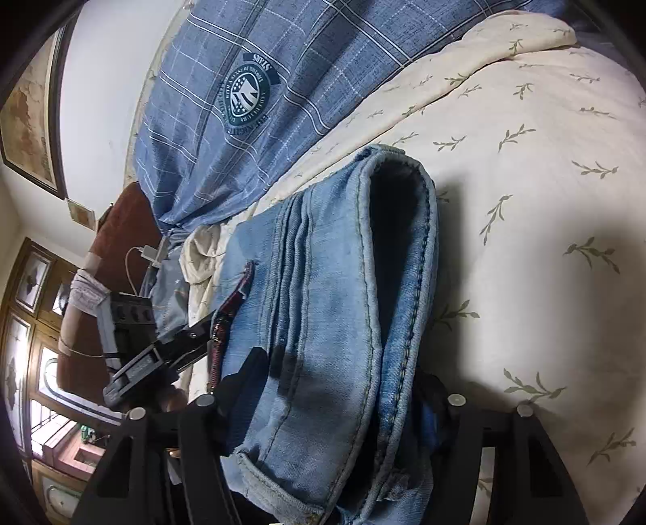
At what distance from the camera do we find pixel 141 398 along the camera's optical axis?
0.508ft

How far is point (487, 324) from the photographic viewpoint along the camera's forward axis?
0.290 feet

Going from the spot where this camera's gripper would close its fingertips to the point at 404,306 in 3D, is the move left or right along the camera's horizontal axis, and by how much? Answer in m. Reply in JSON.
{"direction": "right", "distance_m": 0.027}

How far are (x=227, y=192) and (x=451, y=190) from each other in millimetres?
485

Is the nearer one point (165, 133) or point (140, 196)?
point (165, 133)

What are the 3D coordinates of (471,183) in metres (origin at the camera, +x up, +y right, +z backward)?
(0.056, 0.079, -0.112)

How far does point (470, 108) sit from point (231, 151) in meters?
0.414

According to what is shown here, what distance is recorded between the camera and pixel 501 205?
0.093 meters

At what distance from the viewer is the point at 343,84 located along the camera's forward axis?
0.257 m

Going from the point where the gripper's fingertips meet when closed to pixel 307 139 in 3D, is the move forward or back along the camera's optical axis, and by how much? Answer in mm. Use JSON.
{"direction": "forward", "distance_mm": 200}

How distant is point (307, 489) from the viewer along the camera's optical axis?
74mm

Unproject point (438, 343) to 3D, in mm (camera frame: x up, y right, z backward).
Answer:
(-27, 51, -103)

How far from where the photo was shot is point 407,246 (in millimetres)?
94

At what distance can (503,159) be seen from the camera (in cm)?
9.4

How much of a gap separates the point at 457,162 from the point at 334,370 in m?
0.137

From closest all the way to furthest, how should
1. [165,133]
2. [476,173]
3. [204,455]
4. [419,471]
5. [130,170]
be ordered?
[204,455], [419,471], [476,173], [165,133], [130,170]

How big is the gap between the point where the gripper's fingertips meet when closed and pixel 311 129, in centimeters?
33.0

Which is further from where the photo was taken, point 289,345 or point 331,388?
point 289,345

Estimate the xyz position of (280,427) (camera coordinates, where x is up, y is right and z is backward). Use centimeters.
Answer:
(-6.3, -2.1, -9.6)

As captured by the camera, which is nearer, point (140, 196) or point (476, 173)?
point (476, 173)

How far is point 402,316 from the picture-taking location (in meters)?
0.088

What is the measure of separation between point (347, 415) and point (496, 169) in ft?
0.451

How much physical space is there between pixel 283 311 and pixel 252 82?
40.3 cm

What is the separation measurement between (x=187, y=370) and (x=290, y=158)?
44.7 centimetres

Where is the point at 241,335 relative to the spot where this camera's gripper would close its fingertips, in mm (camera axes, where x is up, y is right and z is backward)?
(6, -54, -14)

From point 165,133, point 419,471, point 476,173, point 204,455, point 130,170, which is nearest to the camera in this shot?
point 204,455

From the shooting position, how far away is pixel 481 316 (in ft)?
0.300
